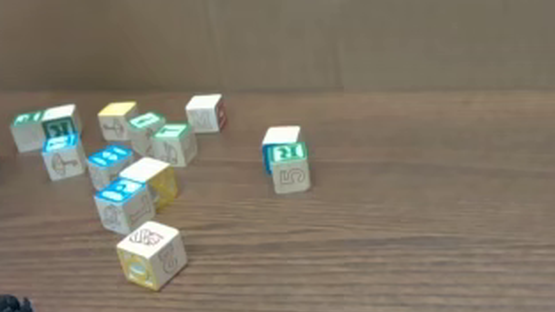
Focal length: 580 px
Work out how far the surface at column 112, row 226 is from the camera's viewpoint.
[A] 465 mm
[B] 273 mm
[A] 465 mm

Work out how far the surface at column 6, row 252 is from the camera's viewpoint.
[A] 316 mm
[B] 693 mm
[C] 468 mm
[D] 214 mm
[C] 468 mm

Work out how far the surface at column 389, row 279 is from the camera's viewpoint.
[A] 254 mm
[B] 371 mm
[B] 371 mm

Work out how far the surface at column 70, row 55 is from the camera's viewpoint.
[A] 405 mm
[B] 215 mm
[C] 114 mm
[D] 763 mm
[D] 763 mm

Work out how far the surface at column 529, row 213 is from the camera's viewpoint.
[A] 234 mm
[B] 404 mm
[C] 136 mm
[B] 404 mm

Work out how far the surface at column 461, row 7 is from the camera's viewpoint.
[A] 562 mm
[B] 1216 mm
[A] 562 mm

